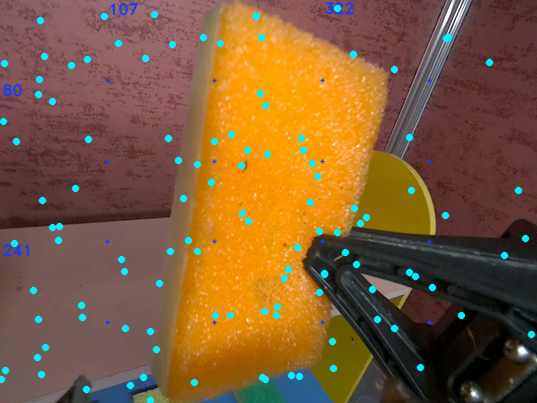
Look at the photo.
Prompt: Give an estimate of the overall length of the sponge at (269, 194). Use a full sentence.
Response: The longest visible dimension of the sponge at (269, 194) is 0.117 meters.

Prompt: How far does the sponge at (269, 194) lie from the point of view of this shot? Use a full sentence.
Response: The camera sees the sponge at (269, 194) at a depth of 0.114 meters.

